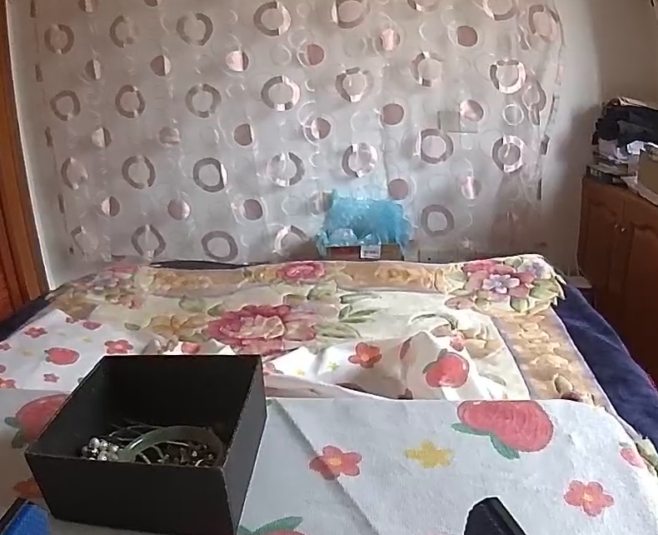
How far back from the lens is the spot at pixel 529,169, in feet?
About 6.7ft
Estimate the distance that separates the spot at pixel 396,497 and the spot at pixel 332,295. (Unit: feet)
About 3.4ft
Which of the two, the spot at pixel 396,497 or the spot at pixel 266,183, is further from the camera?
The spot at pixel 266,183
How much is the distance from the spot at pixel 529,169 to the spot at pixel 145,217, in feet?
About 5.5ft
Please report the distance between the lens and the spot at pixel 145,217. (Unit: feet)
About 7.2ft
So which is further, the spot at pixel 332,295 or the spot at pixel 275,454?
The spot at pixel 332,295
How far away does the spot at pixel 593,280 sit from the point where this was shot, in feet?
About 6.6ft
